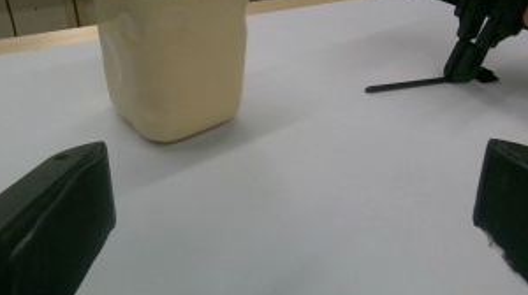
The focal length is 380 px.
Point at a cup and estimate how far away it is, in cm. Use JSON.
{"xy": [171, 43], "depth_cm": 22.4}
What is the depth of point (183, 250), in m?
0.20
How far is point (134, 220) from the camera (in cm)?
21.6
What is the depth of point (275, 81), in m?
0.36
